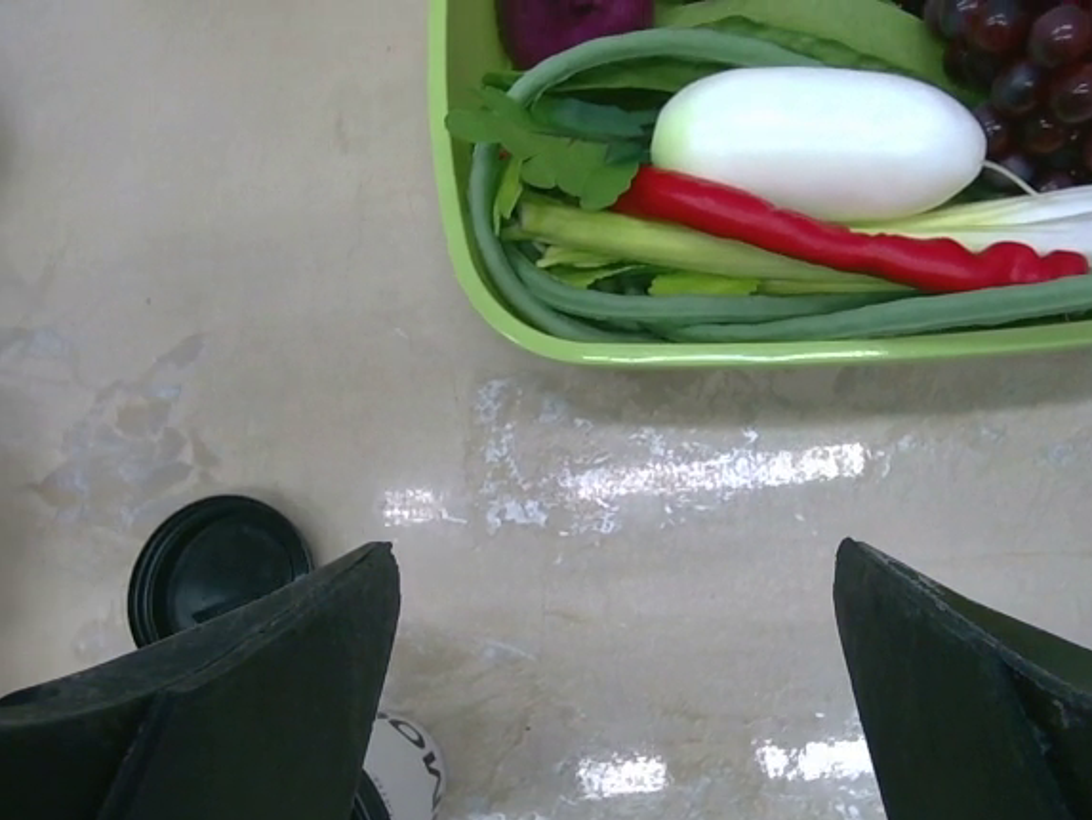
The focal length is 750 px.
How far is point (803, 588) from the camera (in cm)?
34.9
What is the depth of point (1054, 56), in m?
0.27
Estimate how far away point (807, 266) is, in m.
0.31
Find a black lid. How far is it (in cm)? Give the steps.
Location: (227, 552)
Edges: (130, 591), (290, 524)
Size in the image = sqrt((290 - 130)^2 + (591 - 524)^2) = 173 px
True size: about 8.3 cm
Depth = focal length * true size / size in the image = 750 * 8.3 / 173 = 36.0 cm
